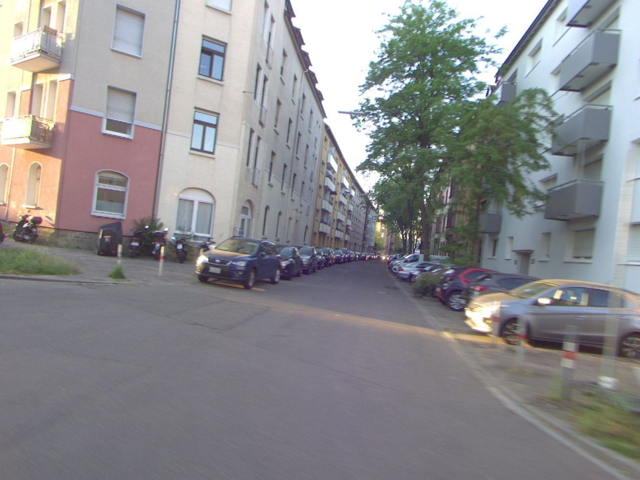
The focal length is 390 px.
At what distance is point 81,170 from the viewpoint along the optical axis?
58.0 feet

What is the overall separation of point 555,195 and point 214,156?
1597 centimetres

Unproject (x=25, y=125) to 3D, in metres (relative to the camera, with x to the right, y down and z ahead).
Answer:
(-12.45, -4.67, 17.74)

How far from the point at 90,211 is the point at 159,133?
451cm

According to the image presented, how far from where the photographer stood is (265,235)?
91.1 ft

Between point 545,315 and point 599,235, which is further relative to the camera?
point 599,235

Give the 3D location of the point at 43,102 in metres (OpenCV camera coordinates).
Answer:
(-12.55, -6.03, 19.01)

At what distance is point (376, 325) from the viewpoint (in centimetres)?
899

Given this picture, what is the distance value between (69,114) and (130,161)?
2822mm

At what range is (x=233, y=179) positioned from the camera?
2046 cm

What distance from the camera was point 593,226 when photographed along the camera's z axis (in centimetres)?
1505

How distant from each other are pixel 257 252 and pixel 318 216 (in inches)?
1380

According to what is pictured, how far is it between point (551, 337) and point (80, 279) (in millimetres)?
11353

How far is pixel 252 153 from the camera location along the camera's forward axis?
74.3 feet

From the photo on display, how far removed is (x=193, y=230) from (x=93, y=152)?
522cm

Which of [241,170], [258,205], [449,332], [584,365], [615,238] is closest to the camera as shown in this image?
[584,365]

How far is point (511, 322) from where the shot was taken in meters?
8.21

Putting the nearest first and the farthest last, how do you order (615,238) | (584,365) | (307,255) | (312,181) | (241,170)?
(584,365)
(615,238)
(241,170)
(307,255)
(312,181)

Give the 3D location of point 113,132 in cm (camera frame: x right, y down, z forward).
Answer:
(-1094, -549, 2194)

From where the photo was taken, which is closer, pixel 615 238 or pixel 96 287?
pixel 96 287

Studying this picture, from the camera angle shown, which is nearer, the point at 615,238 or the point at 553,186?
the point at 615,238

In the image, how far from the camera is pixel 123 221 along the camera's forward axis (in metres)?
18.3

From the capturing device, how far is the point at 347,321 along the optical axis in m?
9.11
